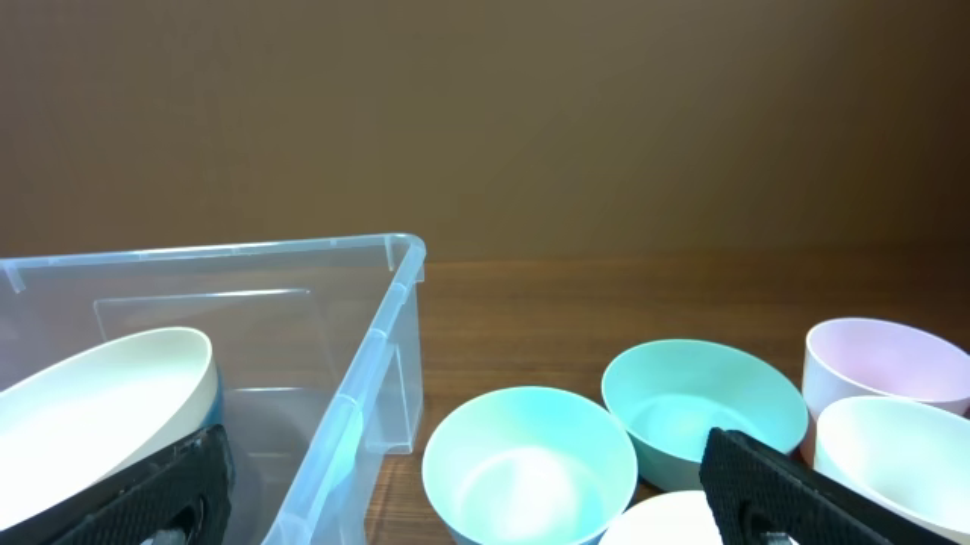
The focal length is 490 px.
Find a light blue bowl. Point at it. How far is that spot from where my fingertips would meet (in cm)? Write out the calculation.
Where the fingertips would meet: pixel (479, 450), depth ~ 9.5 cm
Light blue bowl: pixel (531, 459), depth ~ 32.7 cm
Ahead = object depth - fingertip depth = 32.7 - 9.5 = 23.2 cm
Right of the fingertips ~ 3.4 cm
Down from the fingertips ~ 9.1 cm
Total distance = sqrt(ahead**2 + right**2 + down**2) = sqrt(23.2**2 + 3.4**2 + 9.1**2) = 25.2 cm
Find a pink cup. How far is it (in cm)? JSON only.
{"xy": [870, 356], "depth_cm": 30.6}
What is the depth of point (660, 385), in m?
0.366
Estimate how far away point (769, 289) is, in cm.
51.1
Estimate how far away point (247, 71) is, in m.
0.560
